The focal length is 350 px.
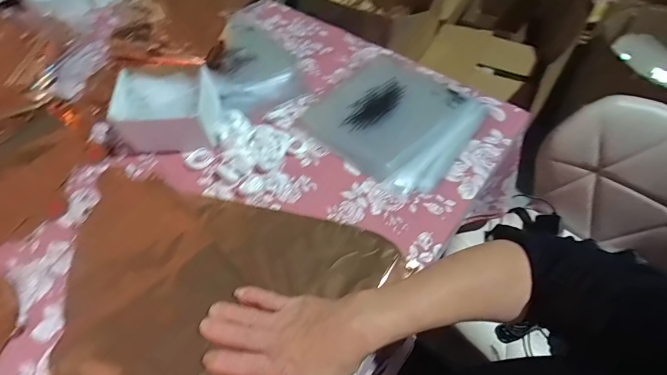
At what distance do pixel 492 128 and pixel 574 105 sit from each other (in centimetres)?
67.9

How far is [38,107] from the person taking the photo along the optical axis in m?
0.527

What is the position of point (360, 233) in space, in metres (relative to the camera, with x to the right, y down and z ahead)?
(0.034, 0.057, 0.440)

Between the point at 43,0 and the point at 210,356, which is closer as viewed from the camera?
the point at 210,356

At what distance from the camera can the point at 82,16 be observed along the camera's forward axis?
736 millimetres

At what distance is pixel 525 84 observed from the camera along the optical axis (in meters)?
1.207

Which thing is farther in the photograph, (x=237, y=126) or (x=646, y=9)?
(x=646, y=9)

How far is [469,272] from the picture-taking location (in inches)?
14.14

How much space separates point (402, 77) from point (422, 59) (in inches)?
34.84

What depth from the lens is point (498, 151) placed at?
0.515 meters

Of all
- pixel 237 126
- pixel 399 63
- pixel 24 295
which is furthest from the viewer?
pixel 399 63

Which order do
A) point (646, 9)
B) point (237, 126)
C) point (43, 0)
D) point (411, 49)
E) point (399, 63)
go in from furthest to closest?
point (411, 49)
point (646, 9)
point (43, 0)
point (399, 63)
point (237, 126)

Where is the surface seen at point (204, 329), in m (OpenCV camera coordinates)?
(-0.135, 0.148, 0.369)

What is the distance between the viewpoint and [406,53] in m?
1.353

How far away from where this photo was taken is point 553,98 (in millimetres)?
1025

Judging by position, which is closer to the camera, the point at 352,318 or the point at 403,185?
the point at 352,318

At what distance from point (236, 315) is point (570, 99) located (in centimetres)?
107.4

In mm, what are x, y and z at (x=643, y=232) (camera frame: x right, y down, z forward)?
(620, 90, 710)

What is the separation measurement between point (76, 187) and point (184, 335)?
275 millimetres

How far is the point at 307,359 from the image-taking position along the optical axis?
1.066 ft

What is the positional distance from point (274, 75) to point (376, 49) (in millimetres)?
201

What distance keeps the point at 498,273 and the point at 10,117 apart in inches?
27.36

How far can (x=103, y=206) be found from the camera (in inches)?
18.21
